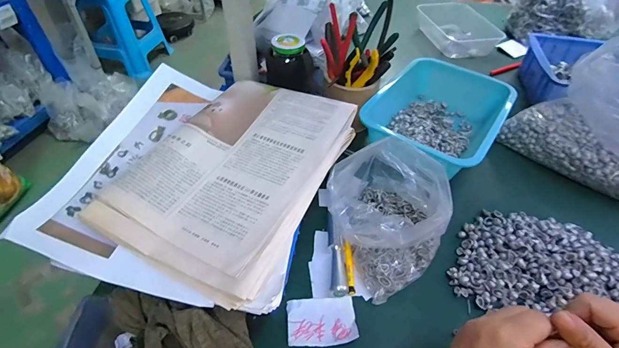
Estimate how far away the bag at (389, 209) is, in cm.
43.0
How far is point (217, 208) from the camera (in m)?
0.37
